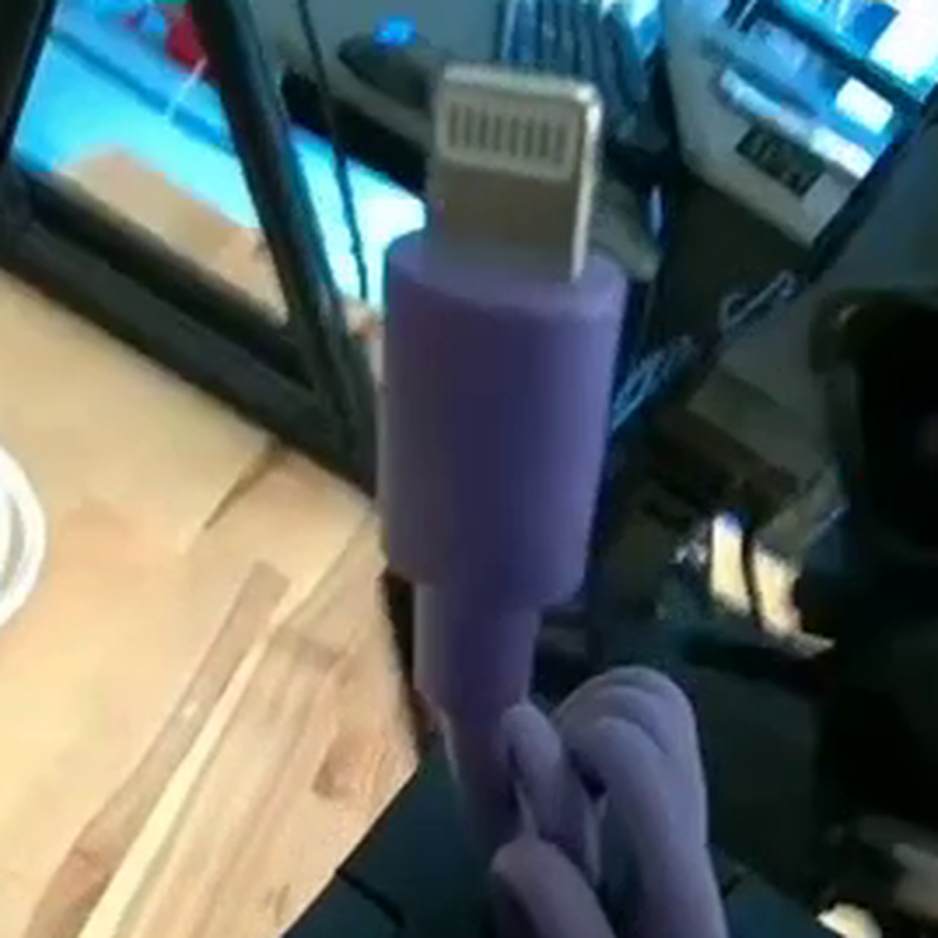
<question>What's the distance to the silver plug from the camera position?</question>
<answer>2.7 in.</answer>
